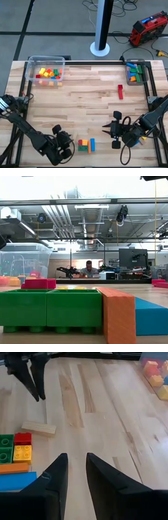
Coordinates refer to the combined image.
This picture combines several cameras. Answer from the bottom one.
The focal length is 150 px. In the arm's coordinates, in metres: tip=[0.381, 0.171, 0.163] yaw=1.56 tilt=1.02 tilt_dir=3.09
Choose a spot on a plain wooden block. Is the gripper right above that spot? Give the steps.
Plain wooden block: at (38, 427)
Spot straight below the gripper: (65, 511)
Offset right in the image ≈ -0.060 m
Offset up in the image ≈ 0.168 m
Image right, in the arm's axes = (cos(yaw), sin(yaw)) = (cos(1.56), sin(1.56)) = (0.011, 1.000)
Image up, in the arm's axes = (-sin(yaw), cos(yaw)) = (-1.000, 0.011)
Move = offset right × image right + offset up × image up = -0.060 × (0.011, 1.000) + 0.168 × (-1.000, 0.011) = (-0.169, -0.058) m
New position = tip + move = (0.381, 0.171) + (-0.169, -0.058) = (0.212, 0.113) m
Distance to move = √((-0.169)² + (-0.058)²) = 0.179 m
Lined up (within 0.02 m)? 0.179 ≥ 0.02, so no
